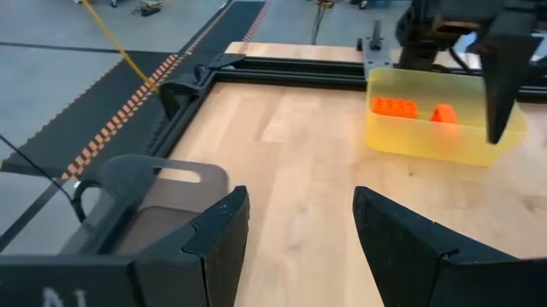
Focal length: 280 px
Guess how far point (x=376, y=189) is from the lens. 13.5 inches
Could you tell me how far apart point (x=397, y=127) and point (x=376, y=189) really are? 3.3 inches
Answer this for the image: point (x=527, y=85) closer to the camera than point (x=68, y=84)? yes
Find the distance between point (x=397, y=127) and the camera. 13.9 inches
